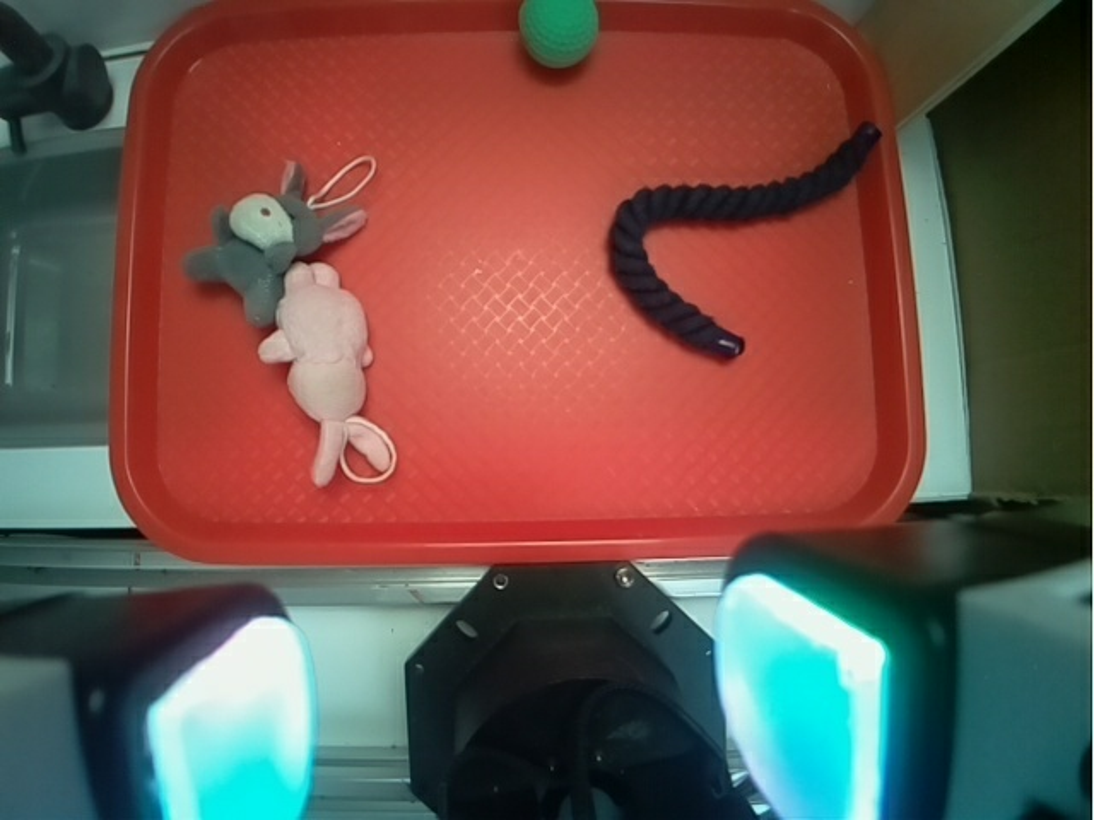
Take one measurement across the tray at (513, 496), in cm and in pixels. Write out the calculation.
Actual size ≈ 40.0 cm
Opposite edges: (117, 282), (911, 282)
Size in the image = 911 − 117 = 794 px
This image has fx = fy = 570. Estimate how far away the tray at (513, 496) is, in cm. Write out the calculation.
Depth = focal length × actual size / size in the image = 570 × 40.0 / 794 = 28.7 cm
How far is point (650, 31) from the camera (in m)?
0.29
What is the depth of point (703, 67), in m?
0.29
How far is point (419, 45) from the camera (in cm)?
29.1
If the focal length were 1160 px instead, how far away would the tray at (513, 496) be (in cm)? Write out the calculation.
Depth = focal length × actual size / size in the image = 1160 × 40.0 / 794 = 58.4 cm
